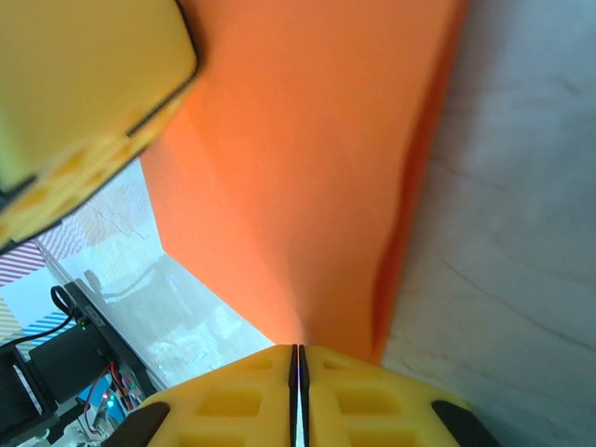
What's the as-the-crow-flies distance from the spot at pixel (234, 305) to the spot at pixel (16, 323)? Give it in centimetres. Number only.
67.6
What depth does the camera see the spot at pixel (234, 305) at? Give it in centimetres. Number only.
11.6
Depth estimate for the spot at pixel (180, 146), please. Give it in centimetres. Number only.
9.6
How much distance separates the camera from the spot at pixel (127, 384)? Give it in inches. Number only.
14.5
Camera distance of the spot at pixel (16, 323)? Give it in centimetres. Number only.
60.6
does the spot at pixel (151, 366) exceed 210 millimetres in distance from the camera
Yes
